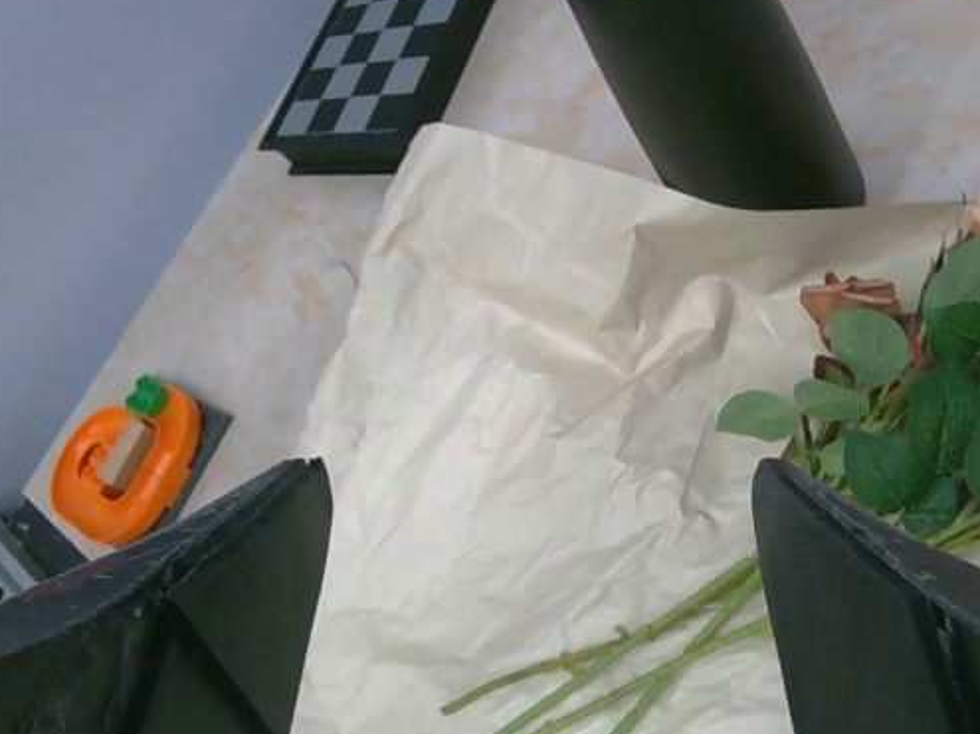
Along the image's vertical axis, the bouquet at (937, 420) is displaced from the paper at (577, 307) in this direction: down.
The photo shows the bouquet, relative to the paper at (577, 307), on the right.
